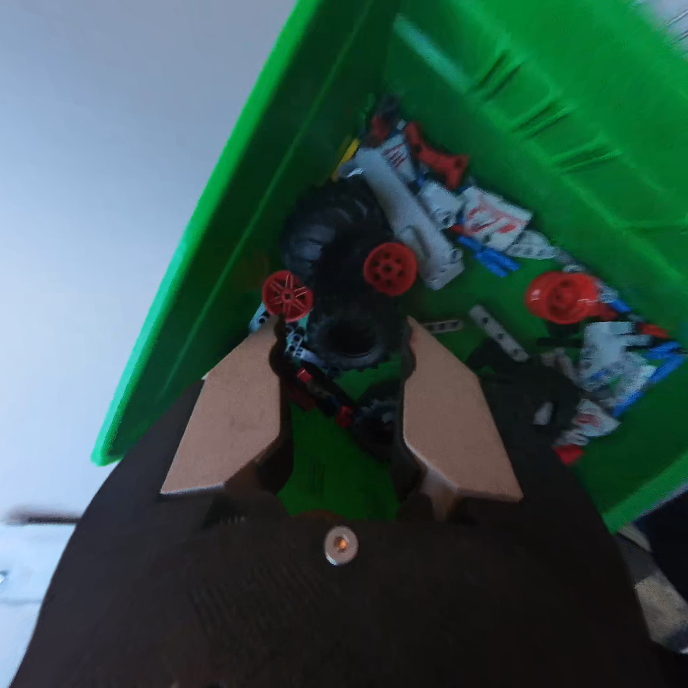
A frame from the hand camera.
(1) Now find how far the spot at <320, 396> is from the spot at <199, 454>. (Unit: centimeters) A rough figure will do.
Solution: 14 cm
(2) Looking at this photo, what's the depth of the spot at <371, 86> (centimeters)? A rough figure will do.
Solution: 13 cm
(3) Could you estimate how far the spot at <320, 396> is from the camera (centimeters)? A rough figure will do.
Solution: 21 cm
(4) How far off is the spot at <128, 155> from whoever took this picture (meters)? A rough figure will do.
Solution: 0.17 m
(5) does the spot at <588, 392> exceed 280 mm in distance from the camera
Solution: no
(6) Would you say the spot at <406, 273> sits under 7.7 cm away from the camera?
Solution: no
